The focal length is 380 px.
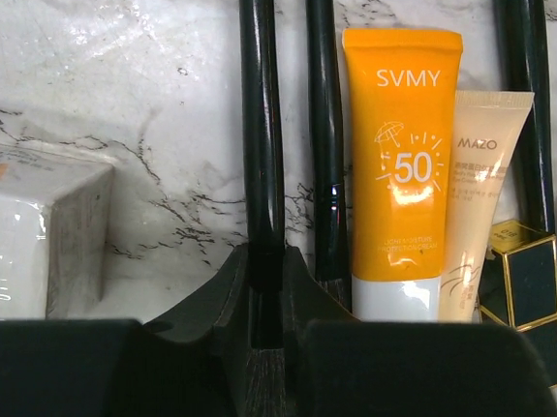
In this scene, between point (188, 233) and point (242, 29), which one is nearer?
point (242, 29)

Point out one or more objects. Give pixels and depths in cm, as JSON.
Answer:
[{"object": "tabletop", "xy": [118, 57], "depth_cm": 12.9}, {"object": "beige tube", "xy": [479, 193], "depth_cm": 14.1}, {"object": "black brush", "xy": [261, 115], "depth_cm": 12.7}, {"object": "orange tube", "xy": [405, 163], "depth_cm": 13.2}, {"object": "lipstick", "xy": [527, 284], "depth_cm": 14.7}]

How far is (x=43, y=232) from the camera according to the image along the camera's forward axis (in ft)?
0.31

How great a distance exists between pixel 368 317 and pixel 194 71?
0.11m

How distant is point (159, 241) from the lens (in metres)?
0.15

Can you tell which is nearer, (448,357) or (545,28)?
(448,357)

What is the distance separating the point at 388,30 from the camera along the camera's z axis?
13.1cm

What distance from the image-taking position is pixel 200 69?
0.436 ft

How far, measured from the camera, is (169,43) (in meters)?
0.13

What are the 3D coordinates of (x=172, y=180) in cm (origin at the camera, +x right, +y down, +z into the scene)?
(-3.9, -1.0, 14.2)

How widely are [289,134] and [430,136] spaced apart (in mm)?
51

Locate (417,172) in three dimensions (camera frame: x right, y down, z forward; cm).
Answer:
(4.9, -1.3, 13.3)

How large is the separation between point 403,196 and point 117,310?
0.12m

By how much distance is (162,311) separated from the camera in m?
0.16

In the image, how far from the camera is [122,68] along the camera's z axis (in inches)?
5.11

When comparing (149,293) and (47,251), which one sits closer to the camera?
(47,251)

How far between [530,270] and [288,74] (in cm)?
12.0

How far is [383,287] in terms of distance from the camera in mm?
143
